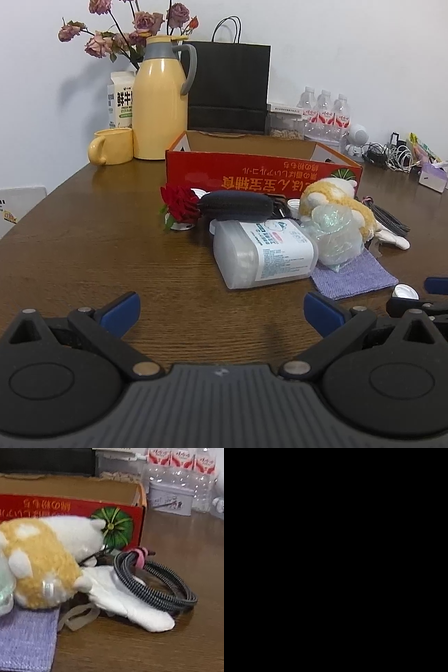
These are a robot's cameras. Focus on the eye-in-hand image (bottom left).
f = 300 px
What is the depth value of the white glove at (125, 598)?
The z-distance from the camera to the white glove at (125, 598) is 25.3 cm.

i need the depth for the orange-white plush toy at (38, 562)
From the lens, the orange-white plush toy at (38, 562) is about 21.5 cm away.

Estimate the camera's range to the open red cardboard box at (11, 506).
The distance from the camera to the open red cardboard box at (11, 506) is 35.6 cm.

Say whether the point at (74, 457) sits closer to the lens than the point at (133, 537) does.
no

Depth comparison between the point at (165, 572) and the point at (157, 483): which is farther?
Of the point at (165, 572) and the point at (157, 483), the more distant from the viewpoint is the point at (157, 483).

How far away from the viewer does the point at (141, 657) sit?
The camera is separated from the point at (141, 657) by 21.0 cm.

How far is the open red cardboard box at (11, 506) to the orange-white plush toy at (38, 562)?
Straight-line distance, the open red cardboard box at (11, 506) to the orange-white plush toy at (38, 562): 17.2 cm.

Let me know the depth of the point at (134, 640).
Relative to the camera, the point at (134, 640) sits at a depth of 22.7 cm.

